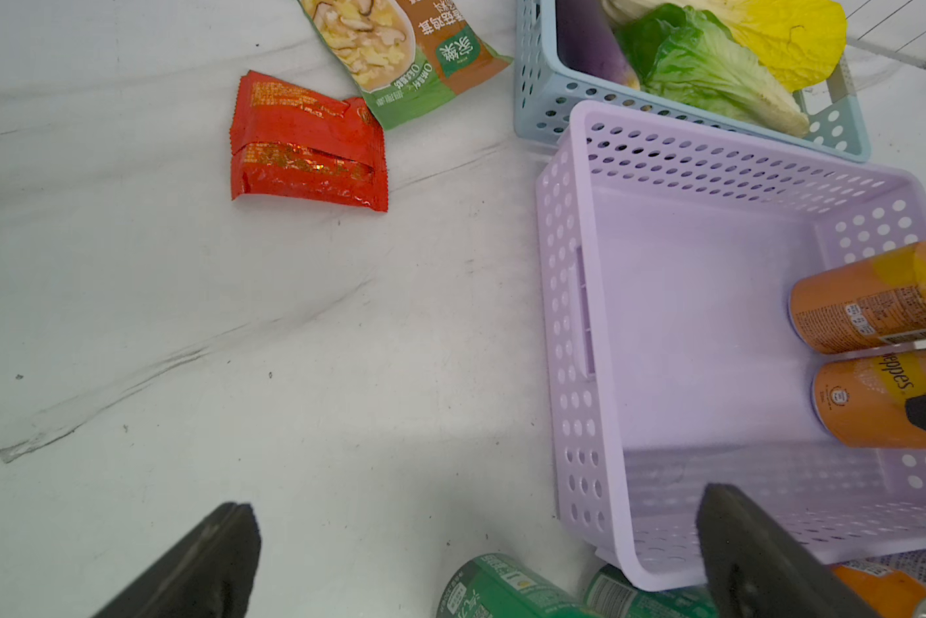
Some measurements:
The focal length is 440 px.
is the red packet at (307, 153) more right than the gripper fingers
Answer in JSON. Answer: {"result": false}
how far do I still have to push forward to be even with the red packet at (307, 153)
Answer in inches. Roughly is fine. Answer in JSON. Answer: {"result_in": 9}
